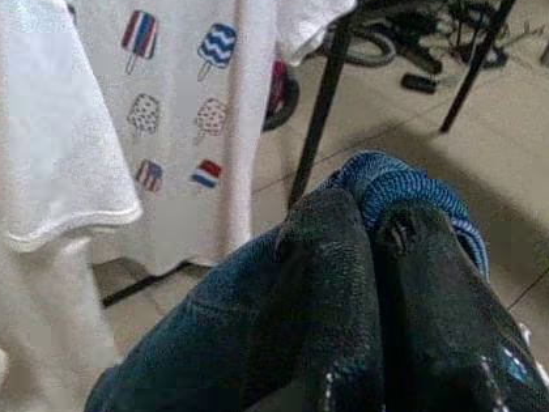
point (105,20) z-depth ... 533 millimeters
lens-to-point (358,311) distance ... 64 millimeters
point (336,266) depth ... 70 millimeters
which farther point (313,144) or point (73,266) ... Point (313,144)
depth to point (510,327) ... 63 millimeters
point (336,266) → point (358,311) length ... 8 millimeters
measured depth of point (471,344) ... 58 millimeters
